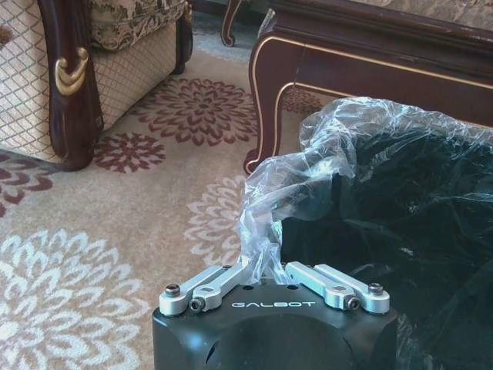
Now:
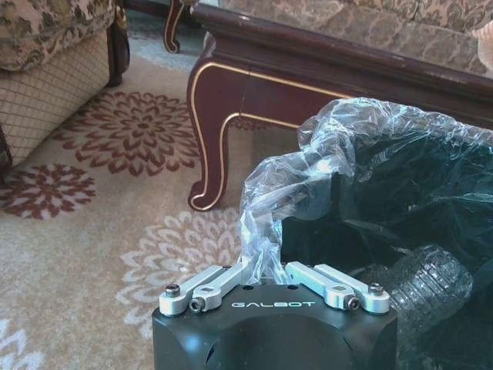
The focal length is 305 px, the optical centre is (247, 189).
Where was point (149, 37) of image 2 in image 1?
[208, 33]
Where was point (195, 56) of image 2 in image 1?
[248, 48]
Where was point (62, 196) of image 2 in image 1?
[140, 157]
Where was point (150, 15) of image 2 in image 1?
[208, 14]
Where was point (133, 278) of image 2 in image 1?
[197, 222]
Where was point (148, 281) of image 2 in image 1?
[209, 225]
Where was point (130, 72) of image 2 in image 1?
[191, 62]
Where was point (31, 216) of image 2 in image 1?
[117, 170]
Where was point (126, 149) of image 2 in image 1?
[190, 124]
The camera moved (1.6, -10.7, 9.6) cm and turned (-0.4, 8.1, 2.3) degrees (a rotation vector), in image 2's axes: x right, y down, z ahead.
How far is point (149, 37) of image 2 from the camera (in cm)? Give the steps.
In image 1: (208, 33)
Lens distortion: small
Corrected for the turn = (208, 33) rotated by (0.4, -8.1, -2.3) degrees = (156, 28)
Shift in y = 28 - 37 = -9 px, too small to triangulate
Estimated depth ≈ 188.4 cm
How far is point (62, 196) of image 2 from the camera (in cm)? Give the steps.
In image 1: (140, 157)
Lens distortion: small
Corrected for the turn = (140, 157) rotated by (0.4, -8.1, -2.3) degrees = (87, 158)
Shift in y = 158 - 196 = -38 px
Pixels from centre = 158 - 189 = -31 px
Depth = (focal length · move down - pixels from centre · move ahead) / shift = (305 · (-10.7) - (-31) · 9.6) / (-38) = (-3263.5 - (-297.6)) / (-38) = -2965.9 / (-38) = 78.0 cm
